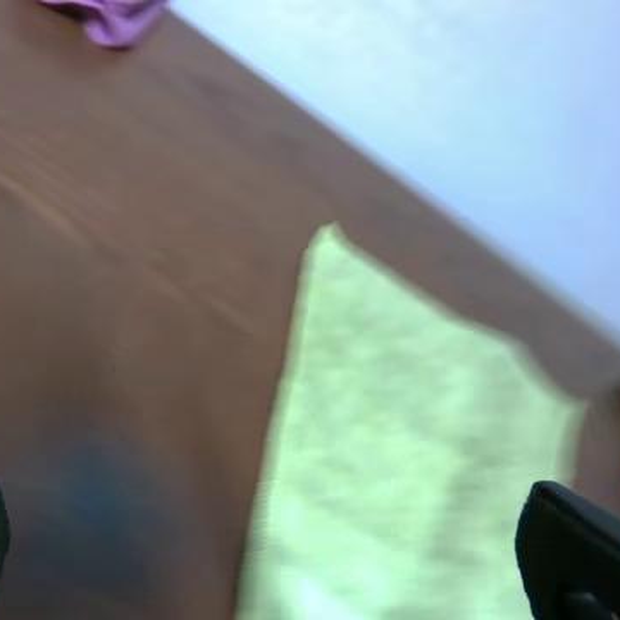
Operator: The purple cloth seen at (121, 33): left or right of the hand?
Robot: left
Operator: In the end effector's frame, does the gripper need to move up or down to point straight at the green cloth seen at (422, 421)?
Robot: down
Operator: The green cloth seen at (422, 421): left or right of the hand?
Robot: right
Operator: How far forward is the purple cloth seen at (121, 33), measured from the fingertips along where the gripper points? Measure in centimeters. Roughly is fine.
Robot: about 40 cm
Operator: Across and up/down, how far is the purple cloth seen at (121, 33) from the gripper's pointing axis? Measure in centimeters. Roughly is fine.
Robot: 10 cm left, 8 cm up
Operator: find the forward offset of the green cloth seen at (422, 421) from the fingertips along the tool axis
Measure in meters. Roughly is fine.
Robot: about 0.24 m
